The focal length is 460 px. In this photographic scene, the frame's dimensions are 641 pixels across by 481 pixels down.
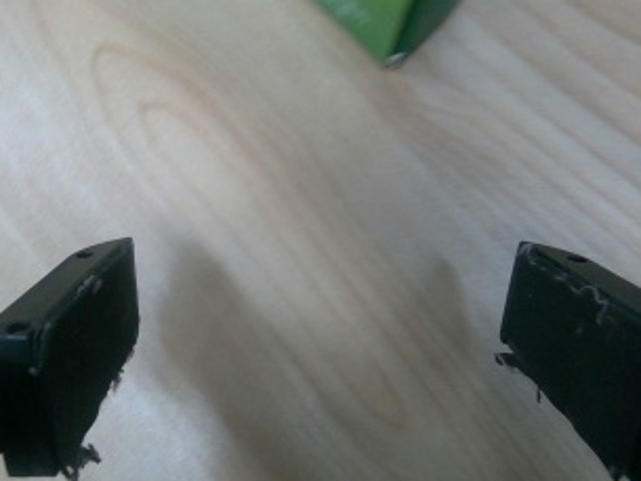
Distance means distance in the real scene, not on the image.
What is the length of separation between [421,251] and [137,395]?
0.080m

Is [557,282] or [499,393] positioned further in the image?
[499,393]

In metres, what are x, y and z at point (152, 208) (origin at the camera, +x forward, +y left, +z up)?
(0.116, 0.044, 0.008)

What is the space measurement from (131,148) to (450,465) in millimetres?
114

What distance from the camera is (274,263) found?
0.116 metres

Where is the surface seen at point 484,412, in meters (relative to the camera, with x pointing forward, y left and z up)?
(0.115, -0.040, -0.042)

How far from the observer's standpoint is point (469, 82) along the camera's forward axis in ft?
0.411

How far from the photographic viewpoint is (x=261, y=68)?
0.122 metres

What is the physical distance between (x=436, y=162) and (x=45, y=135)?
4.11 inches

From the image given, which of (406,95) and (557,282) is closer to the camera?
(557,282)

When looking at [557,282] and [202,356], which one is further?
[202,356]

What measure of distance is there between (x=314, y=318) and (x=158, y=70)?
0.258 feet

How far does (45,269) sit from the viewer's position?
0.112 m

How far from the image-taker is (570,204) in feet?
0.403

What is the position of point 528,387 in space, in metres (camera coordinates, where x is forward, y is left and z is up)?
(0.117, -0.050, -0.036)

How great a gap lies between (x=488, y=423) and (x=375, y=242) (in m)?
0.052

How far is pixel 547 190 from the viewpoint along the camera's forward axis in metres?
0.123

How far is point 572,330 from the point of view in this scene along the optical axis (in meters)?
0.080

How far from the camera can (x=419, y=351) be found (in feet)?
0.380

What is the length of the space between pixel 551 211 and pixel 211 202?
8.7cm

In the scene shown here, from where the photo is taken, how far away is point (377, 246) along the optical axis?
0.389 feet
